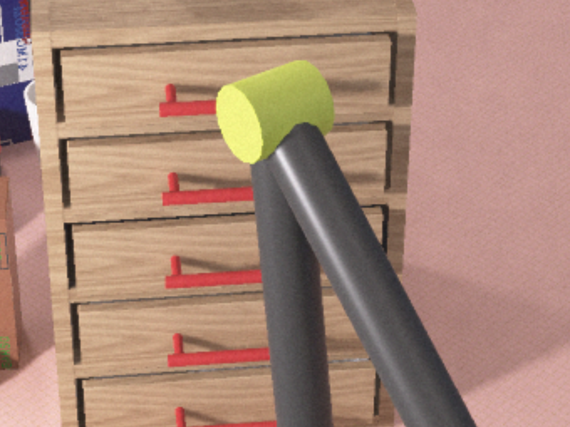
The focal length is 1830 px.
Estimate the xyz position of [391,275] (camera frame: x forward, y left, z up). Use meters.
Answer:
(1.248, -0.073, -0.042)

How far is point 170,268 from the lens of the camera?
4.880 feet

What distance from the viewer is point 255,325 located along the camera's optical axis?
153.3 cm

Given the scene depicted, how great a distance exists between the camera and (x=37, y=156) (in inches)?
76.25

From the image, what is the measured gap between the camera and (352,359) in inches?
64.72

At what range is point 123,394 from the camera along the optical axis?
156.0cm

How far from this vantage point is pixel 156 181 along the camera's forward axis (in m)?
1.44

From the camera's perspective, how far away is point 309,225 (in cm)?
125.0

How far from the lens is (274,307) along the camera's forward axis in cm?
132.7

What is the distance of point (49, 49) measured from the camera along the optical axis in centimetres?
136.8
